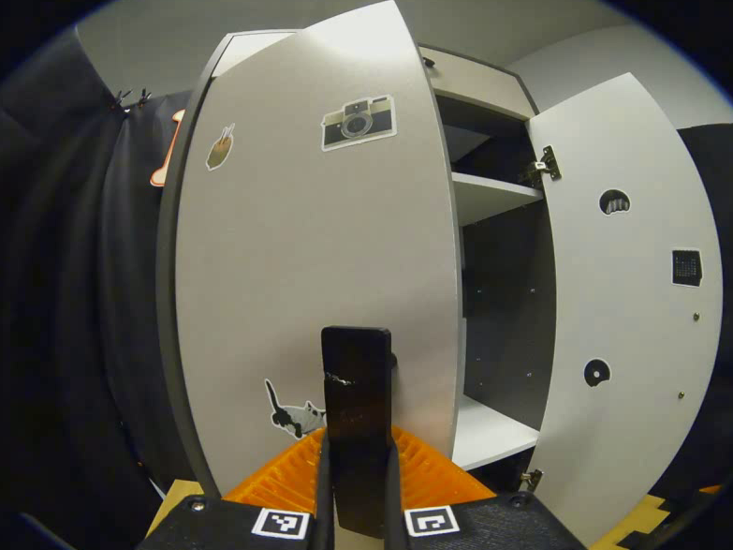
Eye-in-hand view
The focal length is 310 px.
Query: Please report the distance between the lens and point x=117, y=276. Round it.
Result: 22 inches
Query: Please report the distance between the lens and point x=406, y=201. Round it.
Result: 5 inches
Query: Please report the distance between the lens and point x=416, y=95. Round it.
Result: 6 inches
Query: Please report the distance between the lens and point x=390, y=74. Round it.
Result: 6 inches
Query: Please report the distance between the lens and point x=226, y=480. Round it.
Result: 8 inches
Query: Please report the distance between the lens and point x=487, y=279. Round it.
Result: 22 inches
